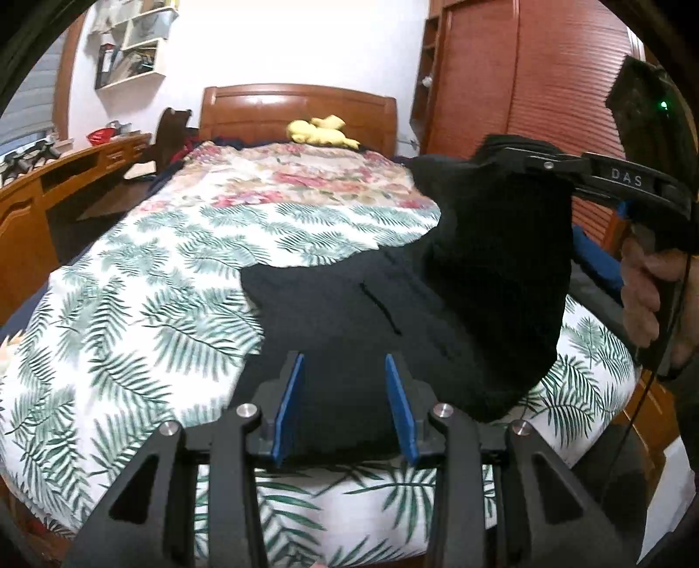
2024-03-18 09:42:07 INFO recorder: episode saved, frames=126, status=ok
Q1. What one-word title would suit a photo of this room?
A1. Bedroom

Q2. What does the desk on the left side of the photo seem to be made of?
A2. It seems to be made of wood.

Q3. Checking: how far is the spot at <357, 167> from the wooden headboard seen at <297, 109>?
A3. The distance is about 2.5 feet.

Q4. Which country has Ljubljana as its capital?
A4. Ljubljana is the capital of Slovenia.

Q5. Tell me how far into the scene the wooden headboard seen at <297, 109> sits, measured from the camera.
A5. It's roughly 5.2 feet from the lens.

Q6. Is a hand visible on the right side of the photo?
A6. Yes, a hand is visible.

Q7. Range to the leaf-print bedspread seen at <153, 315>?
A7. Roughly 0.9 feet.

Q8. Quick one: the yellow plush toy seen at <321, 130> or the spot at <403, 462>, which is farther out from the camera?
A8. The yellow plush toy seen at <321, 130>, I'd say.

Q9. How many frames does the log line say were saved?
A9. 126 frames

